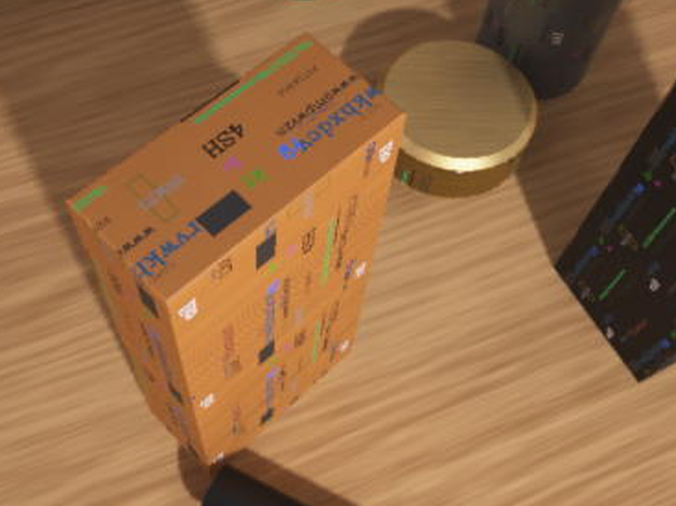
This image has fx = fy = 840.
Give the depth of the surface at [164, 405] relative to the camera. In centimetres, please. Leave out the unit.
33
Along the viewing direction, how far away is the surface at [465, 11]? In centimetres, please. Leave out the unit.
52
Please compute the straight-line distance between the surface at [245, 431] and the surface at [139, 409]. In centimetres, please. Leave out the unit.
6
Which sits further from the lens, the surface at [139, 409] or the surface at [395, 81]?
surface at [395, 81]
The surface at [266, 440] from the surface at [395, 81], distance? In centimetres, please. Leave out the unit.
20
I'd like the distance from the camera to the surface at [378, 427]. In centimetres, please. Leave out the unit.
39
